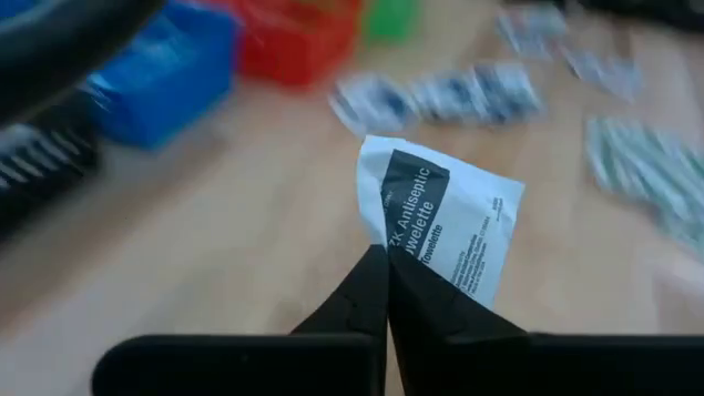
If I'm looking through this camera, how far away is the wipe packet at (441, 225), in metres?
0.110
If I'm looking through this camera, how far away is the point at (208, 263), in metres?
0.190
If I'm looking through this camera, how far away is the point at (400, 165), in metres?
0.113
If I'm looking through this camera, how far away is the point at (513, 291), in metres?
0.192
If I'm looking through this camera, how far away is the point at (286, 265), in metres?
0.193
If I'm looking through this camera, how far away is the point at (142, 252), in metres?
0.192
